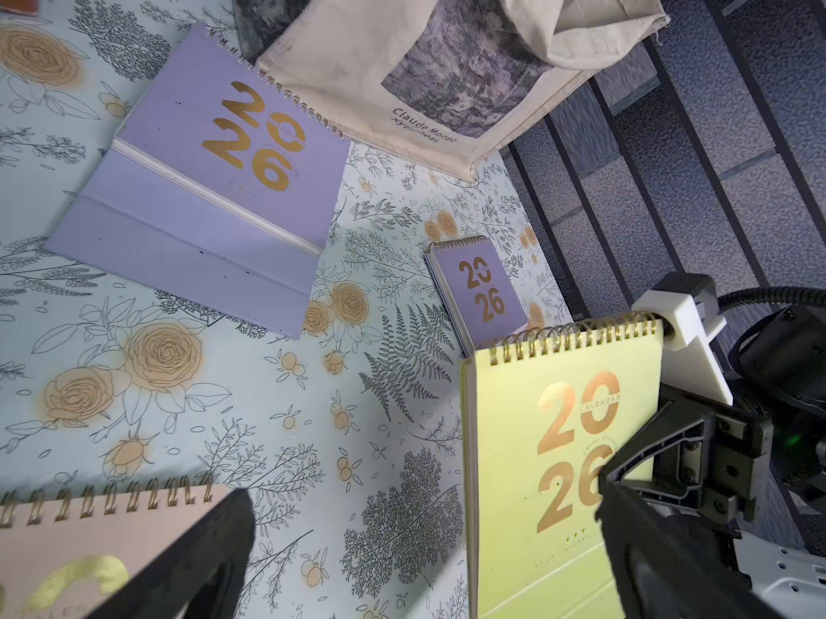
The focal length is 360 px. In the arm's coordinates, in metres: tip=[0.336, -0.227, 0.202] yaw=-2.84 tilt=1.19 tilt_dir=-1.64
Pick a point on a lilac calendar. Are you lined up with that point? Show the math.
Lilac calendar: pixel (464, 262)
Where the gripper would land if it went straight down: (212, 526)
Error right in the picture ≈ 0.216 m
Error up in the picture ≈ 0.285 m
Picture right, in the arm's axes = (cos(yaw), sin(yaw)) = (cos(-2.84), sin(-2.84)) = (-0.955, -0.297)
Picture up, in the arm's axes = (-sin(yaw), cos(yaw)) = (0.297, -0.955)
Move = error right × picture right + error up × picture up = 0.216 × (-0.955, -0.297) + 0.285 × (0.297, -0.955) = (-0.122, -0.336) m
New position = tip + move = (0.336, -0.227) + (-0.122, -0.336) = (0.214, -0.563) m
Length of the move = √((-0.122)² + (-0.336)²) = 0.357 m
Lined up (within 0.02 m)? 0.357 ≥ 0.02, so no
